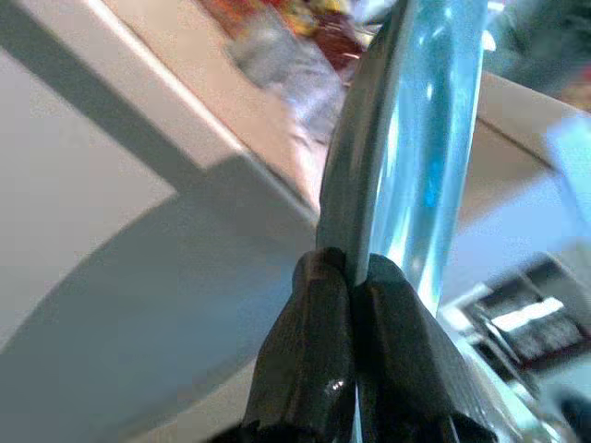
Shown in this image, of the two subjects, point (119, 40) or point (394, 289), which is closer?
point (394, 289)

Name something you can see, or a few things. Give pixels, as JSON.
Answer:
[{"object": "plate", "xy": [407, 130]}]

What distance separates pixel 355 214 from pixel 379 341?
0.096 feet

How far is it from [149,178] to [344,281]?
29.5 cm

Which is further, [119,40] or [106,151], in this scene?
[106,151]

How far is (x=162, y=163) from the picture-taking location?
326mm

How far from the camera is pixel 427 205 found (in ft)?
0.697

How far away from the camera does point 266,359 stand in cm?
6.5

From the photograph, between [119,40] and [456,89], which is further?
[119,40]

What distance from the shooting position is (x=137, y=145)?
1.023 ft

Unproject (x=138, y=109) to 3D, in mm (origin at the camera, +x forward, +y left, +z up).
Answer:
(288, 123, 86)

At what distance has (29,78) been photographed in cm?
26.9

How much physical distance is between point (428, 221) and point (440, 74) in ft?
0.259

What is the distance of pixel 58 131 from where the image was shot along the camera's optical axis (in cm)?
29.6

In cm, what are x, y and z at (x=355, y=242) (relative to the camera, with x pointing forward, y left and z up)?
(8.2, -1.3, -0.5)

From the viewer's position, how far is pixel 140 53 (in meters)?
0.268

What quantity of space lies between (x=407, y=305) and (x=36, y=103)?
1.050ft

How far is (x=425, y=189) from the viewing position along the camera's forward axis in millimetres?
211
